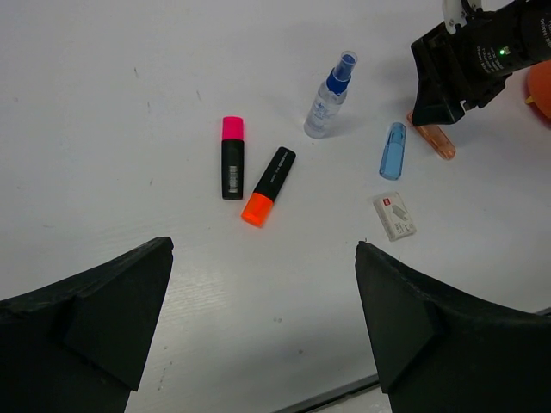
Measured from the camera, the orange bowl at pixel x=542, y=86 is 482 millimetres away.
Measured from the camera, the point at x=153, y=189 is 387 millimetres away.
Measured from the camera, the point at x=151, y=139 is 406 millimetres away.
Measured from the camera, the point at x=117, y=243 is 363 millimetres away.
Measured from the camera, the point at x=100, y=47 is 435 millimetres away.
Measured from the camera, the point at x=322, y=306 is 374 millimetres away.
